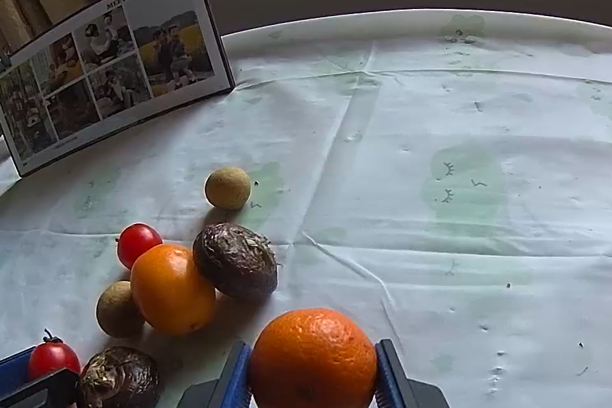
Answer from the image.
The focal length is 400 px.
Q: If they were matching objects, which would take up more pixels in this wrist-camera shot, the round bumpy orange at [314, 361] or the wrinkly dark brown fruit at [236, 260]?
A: the round bumpy orange
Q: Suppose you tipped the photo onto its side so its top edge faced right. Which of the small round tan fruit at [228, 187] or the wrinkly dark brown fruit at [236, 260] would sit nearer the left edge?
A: the wrinkly dark brown fruit
